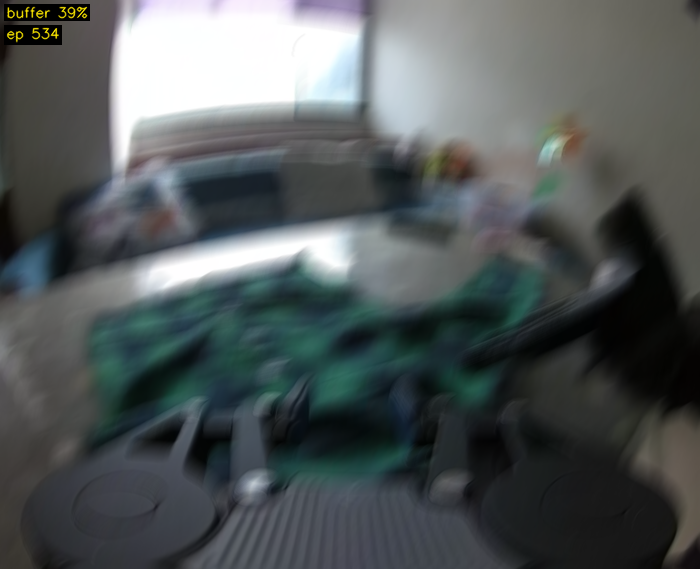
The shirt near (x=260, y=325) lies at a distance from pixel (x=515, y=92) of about 189.4 centimeters.
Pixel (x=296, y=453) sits 21.7 centimeters from the camera.
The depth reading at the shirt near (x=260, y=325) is 40.1 centimeters.
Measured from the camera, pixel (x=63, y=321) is 37.7 centimeters away.
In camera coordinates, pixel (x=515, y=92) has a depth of 150.3 centimeters.
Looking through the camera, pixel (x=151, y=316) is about 40.1 centimeters away.
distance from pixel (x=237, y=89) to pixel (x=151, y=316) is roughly 254.8 centimeters
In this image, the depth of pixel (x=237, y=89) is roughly 226.5 centimeters.
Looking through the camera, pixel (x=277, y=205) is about 195.2 centimeters away.
